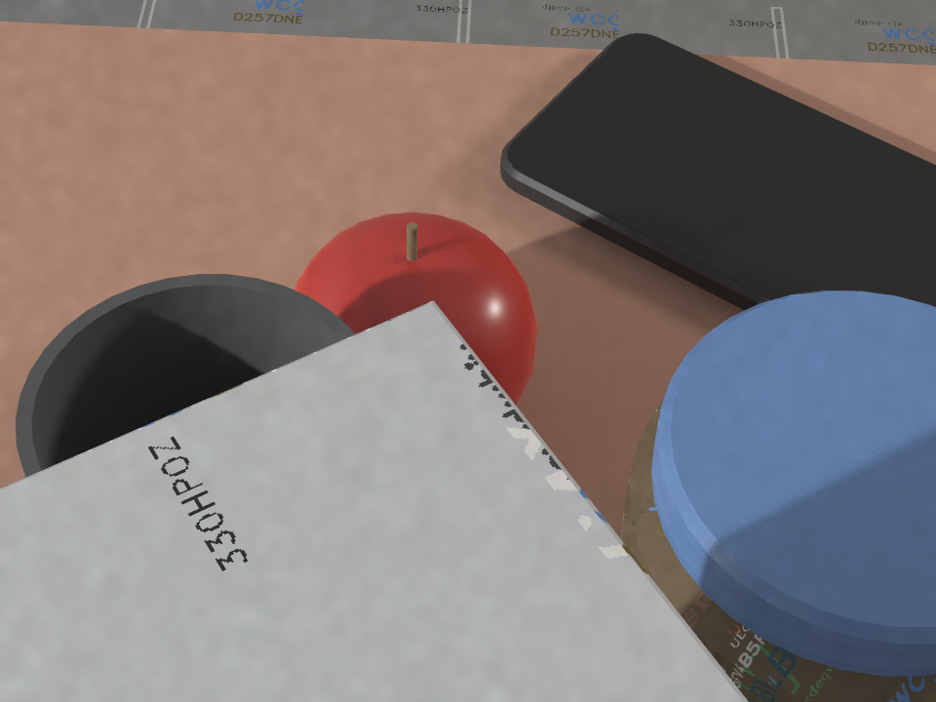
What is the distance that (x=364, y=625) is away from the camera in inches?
6.68

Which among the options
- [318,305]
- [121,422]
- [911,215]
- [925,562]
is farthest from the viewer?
[911,215]

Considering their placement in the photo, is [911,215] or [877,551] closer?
[877,551]

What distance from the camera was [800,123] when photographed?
49.1cm

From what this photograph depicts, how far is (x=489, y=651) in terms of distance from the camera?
0.552ft

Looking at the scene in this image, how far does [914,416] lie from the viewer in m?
0.31

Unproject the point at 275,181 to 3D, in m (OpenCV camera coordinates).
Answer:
(-0.055, -0.048, 0.481)

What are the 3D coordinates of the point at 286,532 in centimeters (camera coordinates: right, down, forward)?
(-1.9, 1.9, 17.6)

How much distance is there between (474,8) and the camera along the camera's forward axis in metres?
1.88

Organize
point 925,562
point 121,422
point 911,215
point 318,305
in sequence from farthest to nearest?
1. point 911,215
2. point 121,422
3. point 318,305
4. point 925,562

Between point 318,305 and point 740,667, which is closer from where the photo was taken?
point 740,667

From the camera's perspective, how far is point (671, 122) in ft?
1.61

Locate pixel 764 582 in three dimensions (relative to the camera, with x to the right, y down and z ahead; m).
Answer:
(0.050, 0.039, 0.287)

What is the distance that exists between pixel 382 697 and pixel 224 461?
33 mm

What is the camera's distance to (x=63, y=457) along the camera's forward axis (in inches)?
13.45

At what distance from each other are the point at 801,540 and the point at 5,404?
222 millimetres

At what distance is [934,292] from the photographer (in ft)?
1.47

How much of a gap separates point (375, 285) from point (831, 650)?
0.468 ft

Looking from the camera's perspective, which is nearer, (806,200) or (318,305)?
(318,305)

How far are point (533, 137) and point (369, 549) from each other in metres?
0.32

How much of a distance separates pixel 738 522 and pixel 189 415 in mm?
135

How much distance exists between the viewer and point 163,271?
458 mm
